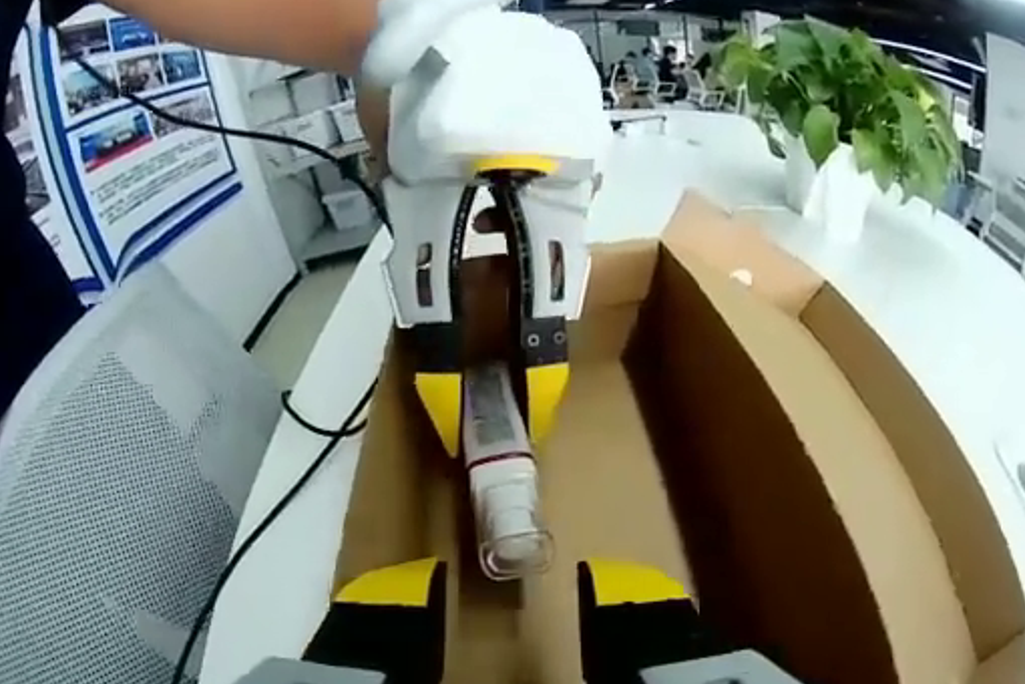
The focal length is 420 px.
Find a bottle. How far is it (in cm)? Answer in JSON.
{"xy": [517, 546], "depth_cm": 14.2}
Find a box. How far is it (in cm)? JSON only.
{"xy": [744, 445], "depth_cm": 15.8}
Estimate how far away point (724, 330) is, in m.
0.17
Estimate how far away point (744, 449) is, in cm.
15.8
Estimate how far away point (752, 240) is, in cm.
24.1
